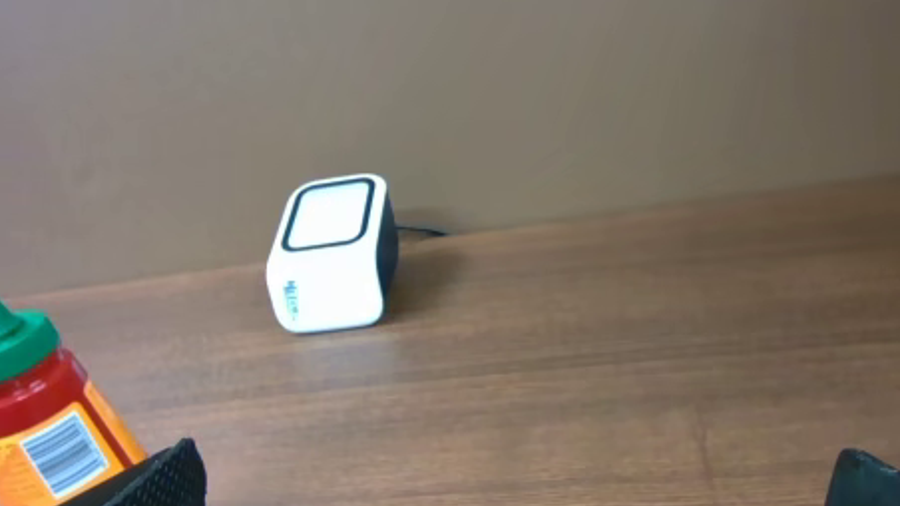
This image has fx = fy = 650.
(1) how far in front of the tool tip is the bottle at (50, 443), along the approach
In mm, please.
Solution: The bottle at (50, 443) is 54 millimeters ahead.
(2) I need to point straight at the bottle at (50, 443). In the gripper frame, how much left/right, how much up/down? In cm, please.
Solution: It's 11.8 centimeters left and 4.3 centimeters down in the gripper's frame.
